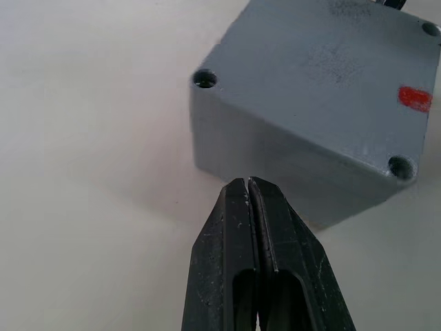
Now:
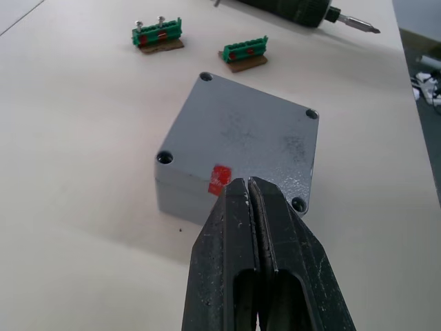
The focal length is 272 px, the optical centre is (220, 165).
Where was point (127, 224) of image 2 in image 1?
[170, 169]
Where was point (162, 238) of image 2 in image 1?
[214, 187]
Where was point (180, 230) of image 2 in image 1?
hidden
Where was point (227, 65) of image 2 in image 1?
out of view
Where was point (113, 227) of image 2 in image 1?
[153, 173]
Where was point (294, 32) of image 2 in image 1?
out of view
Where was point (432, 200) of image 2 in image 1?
out of view
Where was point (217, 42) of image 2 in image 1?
out of view
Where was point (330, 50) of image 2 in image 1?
out of view
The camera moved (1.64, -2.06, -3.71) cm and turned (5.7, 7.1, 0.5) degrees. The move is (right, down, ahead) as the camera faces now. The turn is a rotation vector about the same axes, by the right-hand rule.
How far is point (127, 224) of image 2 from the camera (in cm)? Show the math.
Match in image 1: (170, 169)
Lens distortion: small
Corrected for the turn = (170, 169) rotated by (-5.7, -7.1, -0.5) degrees = (134, 197)
Disparity in y = 197 - 224 = -27 px
Pixels from centre = 197 - 165 = 32 px
Depth = (focal length * move down - pixels from centre * move ahead) / disparity = (272 * (-2.06) - 32 * (-3.71)) / (-27) = (-560.32 - (-118.72)) / (-27) = -441.6 / (-27) = 16.4 cm
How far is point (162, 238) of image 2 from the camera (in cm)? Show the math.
Match in image 1: (214, 187)
Lens distortion: small
Corrected for the turn = (214, 187) rotated by (-5.7, -7.1, -0.5) degrees = (180, 215)
Disparity in y = 215 - 238 = -23 px
Pixels from centre = 215 - 165 = 50 px
Depth = (focal length * move down - pixels from centre * move ahead) / disparity = (272 * (-2.06) - 50 * (-3.71)) / (-23) = (-560.32 - (-185.5)) / (-23) = -374.82 / (-23) = 16.3 cm
